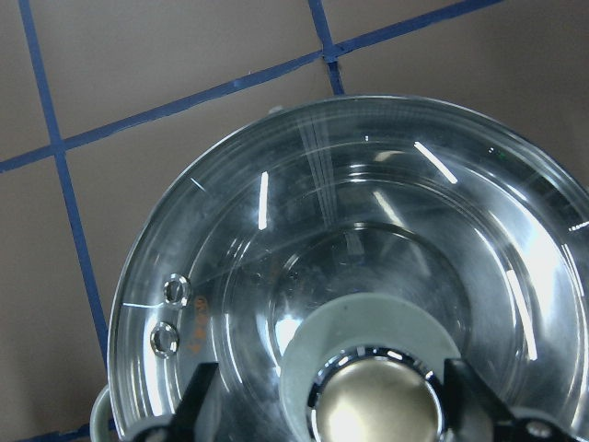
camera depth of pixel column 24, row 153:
37.2 cm.
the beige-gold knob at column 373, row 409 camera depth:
13.4 cm.
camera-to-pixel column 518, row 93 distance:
31.5 cm.
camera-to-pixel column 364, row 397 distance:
13.5 cm.
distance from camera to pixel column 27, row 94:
37.3 cm.
